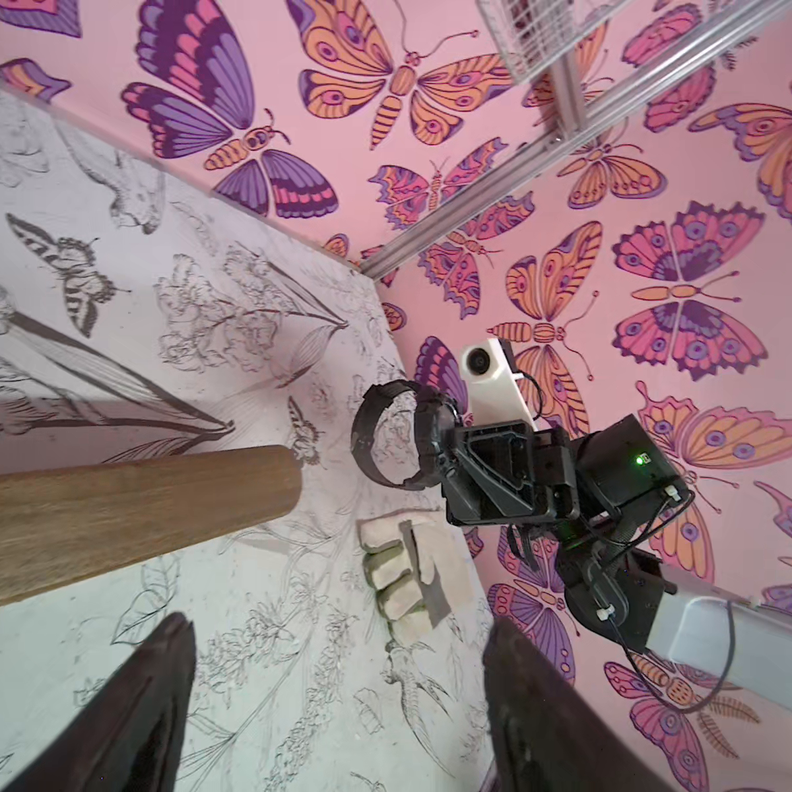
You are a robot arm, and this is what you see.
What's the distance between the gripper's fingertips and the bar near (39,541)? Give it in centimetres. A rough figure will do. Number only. 16
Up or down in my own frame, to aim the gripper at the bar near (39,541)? down
